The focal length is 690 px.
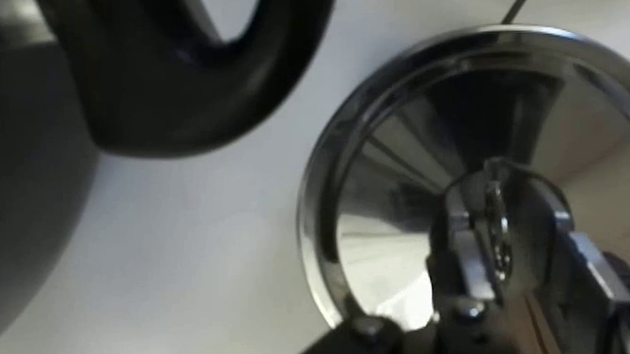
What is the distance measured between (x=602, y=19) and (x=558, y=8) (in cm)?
1.4

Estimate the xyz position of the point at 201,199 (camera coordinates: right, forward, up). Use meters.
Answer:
(-0.039, 0.248, -0.008)

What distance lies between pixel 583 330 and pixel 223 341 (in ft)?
0.502

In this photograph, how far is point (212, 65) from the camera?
127 millimetres

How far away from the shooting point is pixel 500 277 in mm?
173

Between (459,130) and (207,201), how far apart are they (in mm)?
110

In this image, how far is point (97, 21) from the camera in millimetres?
128

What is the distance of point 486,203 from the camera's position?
0.171 meters

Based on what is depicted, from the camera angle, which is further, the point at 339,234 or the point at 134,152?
the point at 339,234

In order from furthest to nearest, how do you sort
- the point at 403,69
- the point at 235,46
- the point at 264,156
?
the point at 264,156 > the point at 403,69 > the point at 235,46

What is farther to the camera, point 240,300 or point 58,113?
point 240,300

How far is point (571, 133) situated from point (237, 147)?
0.389 feet

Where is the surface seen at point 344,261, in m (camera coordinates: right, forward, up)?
(0.008, 0.185, -0.023)

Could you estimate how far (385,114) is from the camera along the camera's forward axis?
17.3 cm

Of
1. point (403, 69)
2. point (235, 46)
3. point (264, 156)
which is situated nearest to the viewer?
point (235, 46)

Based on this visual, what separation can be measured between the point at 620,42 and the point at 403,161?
9.2 centimetres

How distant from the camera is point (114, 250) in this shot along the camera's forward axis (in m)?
0.258

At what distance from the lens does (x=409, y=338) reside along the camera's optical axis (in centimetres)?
12.3

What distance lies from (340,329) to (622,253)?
0.085 metres

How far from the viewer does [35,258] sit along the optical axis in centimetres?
19.7

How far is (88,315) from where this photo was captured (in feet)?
0.878

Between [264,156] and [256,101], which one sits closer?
[256,101]

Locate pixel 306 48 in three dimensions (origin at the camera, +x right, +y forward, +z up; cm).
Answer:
(-0.1, 12.4, 2.3)
